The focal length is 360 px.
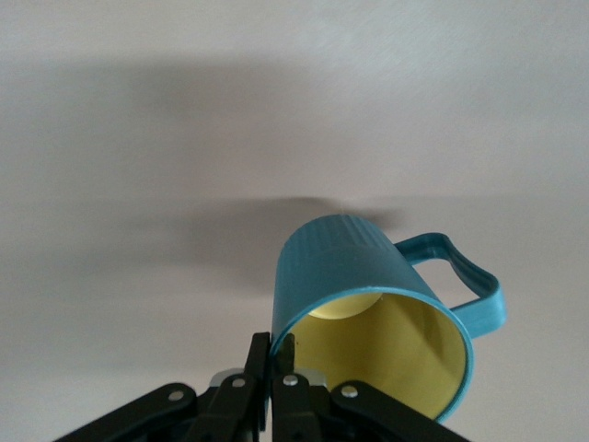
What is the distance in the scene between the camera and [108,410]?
13.23 inches

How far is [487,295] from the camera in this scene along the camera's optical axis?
6.24 inches

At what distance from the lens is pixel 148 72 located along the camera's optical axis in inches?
8.68

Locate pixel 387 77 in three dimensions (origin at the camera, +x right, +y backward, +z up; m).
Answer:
(0.058, -0.225, 0.092)

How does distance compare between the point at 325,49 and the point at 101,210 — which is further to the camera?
the point at 101,210

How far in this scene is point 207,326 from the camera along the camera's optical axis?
11.78 inches

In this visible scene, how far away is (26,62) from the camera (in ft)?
0.71

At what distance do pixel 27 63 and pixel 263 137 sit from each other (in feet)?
0.49

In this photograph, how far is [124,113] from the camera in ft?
0.75

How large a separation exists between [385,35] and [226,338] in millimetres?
258

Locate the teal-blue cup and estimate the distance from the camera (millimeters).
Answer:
(368, 285), 136 millimeters

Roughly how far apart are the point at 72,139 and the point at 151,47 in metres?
0.08

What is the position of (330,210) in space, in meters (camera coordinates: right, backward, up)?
(0.025, -0.259, 0.009)

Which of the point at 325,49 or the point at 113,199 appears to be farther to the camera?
the point at 113,199

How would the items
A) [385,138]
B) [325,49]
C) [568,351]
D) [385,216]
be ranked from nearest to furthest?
[325,49] → [385,138] → [385,216] → [568,351]

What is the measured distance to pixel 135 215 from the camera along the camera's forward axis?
0.26 metres

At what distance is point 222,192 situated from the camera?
0.830 feet

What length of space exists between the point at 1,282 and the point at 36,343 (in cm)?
6.2
